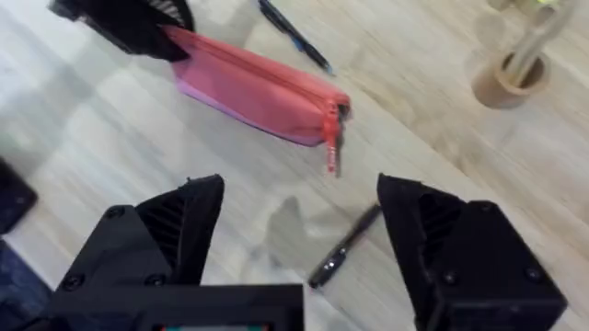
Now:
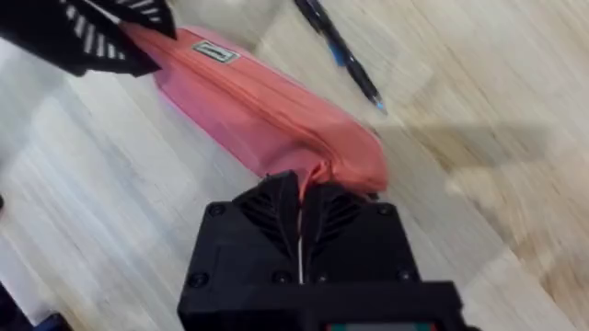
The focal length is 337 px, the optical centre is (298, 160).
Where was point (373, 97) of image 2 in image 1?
[325, 66]
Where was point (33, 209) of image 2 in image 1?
[67, 197]
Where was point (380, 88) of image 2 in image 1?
[329, 60]
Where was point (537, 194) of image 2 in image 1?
[438, 109]
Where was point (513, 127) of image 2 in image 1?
[413, 71]
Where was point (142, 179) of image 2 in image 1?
[163, 153]
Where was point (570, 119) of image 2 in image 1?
[443, 61]
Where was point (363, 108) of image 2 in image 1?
[319, 74]
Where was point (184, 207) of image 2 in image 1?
[200, 167]
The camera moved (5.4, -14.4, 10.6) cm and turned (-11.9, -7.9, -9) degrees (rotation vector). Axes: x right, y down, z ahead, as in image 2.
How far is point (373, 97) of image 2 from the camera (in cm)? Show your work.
Match in image 1: (325, 66)
Lens distortion: small
Corrected for the turn = (325, 66) rotated by (11.9, 7.9, 9) degrees = (399, -9)
Disparity in y = -9 - 97 = -106 px
Pixels from centre = -9 - 160 = -169 px
Depth = (focal length × move down - pixels from centre × move ahead) / disparity = (337 × (-14.4) - (-169) × 10.6) / (-106) = (-4852.8 - (-1791.4)) / (-106) = -3061.4 / (-106) = 28.9 cm
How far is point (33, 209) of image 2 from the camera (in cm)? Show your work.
Match in image 1: (67, 197)
Lens distortion: small
Corrected for the turn = (67, 197) rotated by (11.9, 7.9, 9) degrees = (131, 96)
Disparity in y = 96 - 209 = -113 px
Pixels from centre = 96 - 160 = -64 px
Depth = (focal length × move down - pixels from centre × move ahead) / disparity = (337 × (-14.4) - (-64) × 10.6) / (-113) = (-4852.8 - (-678.4)) / (-113) = -4174.4 / (-113) = 36.9 cm
